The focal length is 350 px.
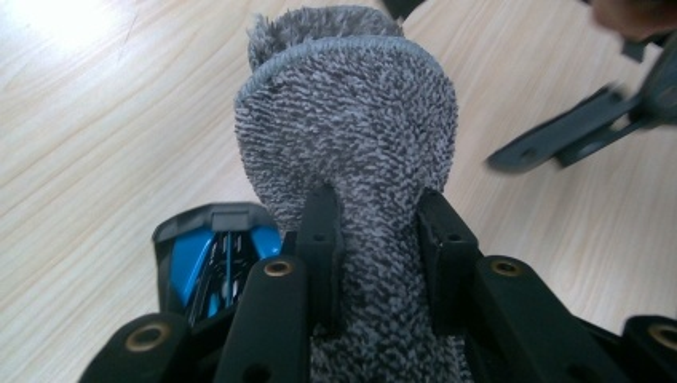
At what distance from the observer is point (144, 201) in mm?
195

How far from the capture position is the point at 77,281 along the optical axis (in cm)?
17.5

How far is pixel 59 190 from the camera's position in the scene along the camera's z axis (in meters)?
0.189

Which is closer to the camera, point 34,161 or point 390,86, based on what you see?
point 390,86

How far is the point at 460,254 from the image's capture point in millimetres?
68

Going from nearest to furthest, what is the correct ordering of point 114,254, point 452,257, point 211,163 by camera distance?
1. point 452,257
2. point 114,254
3. point 211,163

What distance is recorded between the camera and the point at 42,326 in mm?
165

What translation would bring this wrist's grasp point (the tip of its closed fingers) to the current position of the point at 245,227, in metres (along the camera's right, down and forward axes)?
(-0.055, 0.010, 0.055)

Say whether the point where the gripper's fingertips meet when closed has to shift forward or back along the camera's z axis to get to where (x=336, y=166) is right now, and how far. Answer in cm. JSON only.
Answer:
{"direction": "back", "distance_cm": 2.9}

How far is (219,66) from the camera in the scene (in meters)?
0.238

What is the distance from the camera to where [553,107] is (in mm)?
281

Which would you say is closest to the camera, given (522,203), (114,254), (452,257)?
(452,257)

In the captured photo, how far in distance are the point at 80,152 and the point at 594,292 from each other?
0.331 metres

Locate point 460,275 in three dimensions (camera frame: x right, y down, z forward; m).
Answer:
(0.024, 0.017, 0.069)

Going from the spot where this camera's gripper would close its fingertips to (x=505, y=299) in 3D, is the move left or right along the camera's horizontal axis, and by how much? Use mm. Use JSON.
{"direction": "right", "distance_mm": 18}

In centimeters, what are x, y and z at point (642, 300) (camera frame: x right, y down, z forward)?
(20.3, 7.3, 22.9)

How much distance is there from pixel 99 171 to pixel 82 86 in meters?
0.061

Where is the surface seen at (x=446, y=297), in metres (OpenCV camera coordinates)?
(0.022, 0.022, 0.071)

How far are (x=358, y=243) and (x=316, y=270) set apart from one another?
1.3 centimetres

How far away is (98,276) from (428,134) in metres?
0.181

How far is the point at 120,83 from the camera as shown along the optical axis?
22.0 cm

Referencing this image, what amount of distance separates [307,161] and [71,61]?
224mm

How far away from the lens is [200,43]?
9.54 inches

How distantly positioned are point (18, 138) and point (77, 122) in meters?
0.030

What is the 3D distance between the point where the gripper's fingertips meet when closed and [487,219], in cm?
14.8
